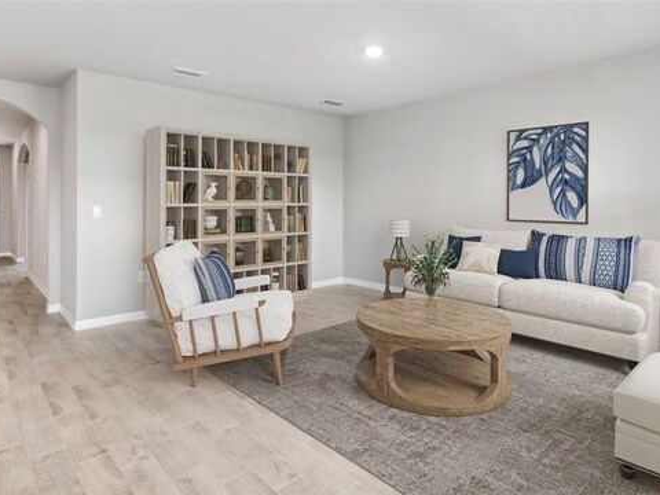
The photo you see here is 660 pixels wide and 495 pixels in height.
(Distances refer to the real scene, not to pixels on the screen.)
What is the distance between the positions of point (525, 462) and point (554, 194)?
314 centimetres

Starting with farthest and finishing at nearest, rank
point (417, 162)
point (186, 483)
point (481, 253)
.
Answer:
point (417, 162) → point (481, 253) → point (186, 483)

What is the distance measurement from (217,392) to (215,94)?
374 cm

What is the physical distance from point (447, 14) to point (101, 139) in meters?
3.48

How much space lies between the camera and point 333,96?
552 cm

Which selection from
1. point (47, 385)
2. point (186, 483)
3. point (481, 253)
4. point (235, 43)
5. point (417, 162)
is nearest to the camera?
point (186, 483)

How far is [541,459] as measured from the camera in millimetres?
2144

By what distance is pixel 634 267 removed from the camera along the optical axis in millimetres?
3675

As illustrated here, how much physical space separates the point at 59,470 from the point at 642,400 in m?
2.65

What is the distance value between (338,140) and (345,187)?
0.72m

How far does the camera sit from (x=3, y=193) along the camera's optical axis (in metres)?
10.1

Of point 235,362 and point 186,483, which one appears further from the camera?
point 235,362

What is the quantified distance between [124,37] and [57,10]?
0.54 m

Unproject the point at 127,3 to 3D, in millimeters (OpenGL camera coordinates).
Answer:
(-1340, 1614, -2962)

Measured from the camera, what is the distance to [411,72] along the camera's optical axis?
4455mm

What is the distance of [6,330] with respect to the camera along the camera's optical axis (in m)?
4.37

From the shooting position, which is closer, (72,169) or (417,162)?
(72,169)

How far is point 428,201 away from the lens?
5.77 metres

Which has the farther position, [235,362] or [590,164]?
[590,164]

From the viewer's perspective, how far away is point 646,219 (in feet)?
12.8

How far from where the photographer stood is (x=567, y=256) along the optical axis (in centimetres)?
404

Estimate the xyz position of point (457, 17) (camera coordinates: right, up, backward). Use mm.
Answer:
(898, 1625, -3131)

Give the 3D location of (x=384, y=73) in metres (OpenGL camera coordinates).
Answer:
(0.55, 1.77, -4.51)
